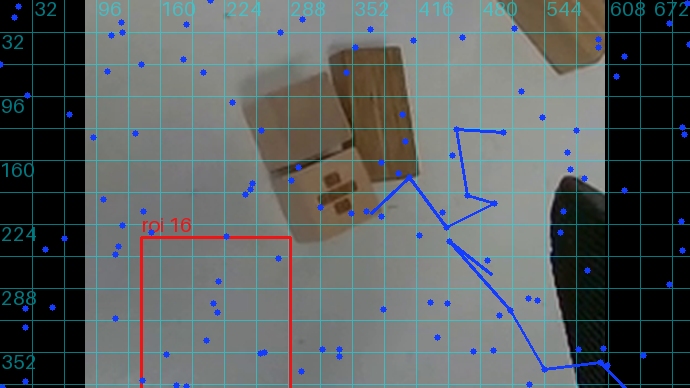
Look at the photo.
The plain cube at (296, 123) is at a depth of three hundred fifty millimetres.
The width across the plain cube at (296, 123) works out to forty millimetres.
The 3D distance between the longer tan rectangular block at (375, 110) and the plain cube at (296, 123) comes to forty-five millimetres.
